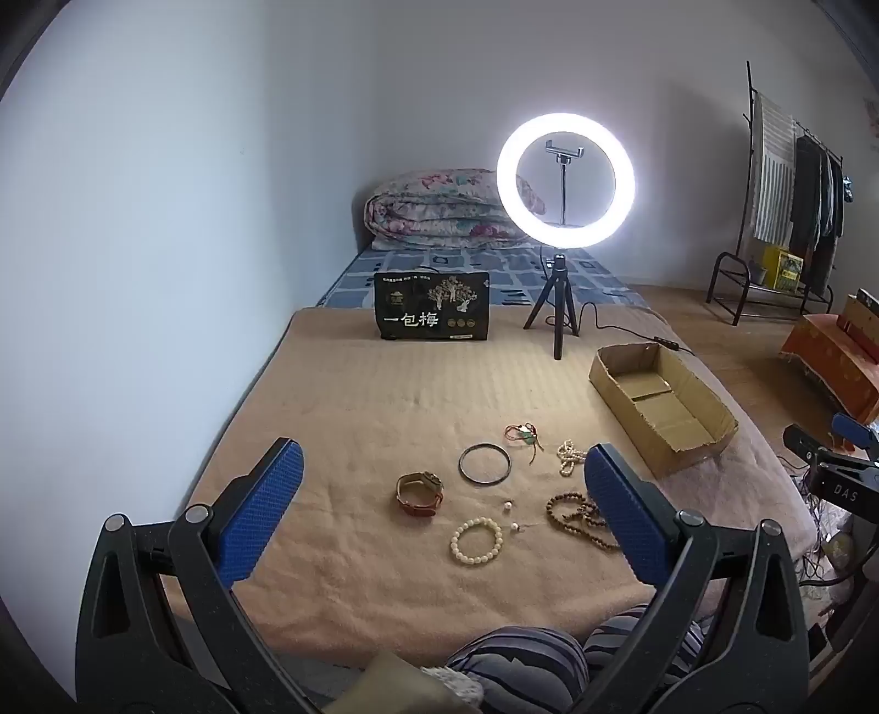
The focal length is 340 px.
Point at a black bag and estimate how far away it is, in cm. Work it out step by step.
Position in the image: (416, 306)
Opposite edges: (374, 305), (488, 305)
Span in pixels = 488 - 374 = 114 px
Real span ≈ 23.4 cm
Distance from the camera = focal length * real span / span in pixels = 340 * 23.4 / 114 = 69.8 cm
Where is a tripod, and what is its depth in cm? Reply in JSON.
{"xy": [556, 281], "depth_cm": 64.3}
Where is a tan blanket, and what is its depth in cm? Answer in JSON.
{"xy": [352, 576], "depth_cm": 29.9}
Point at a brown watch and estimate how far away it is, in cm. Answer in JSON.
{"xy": [428, 479], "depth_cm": 40.0}
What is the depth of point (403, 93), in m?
1.371
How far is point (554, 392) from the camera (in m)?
0.563
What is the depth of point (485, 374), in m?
0.615
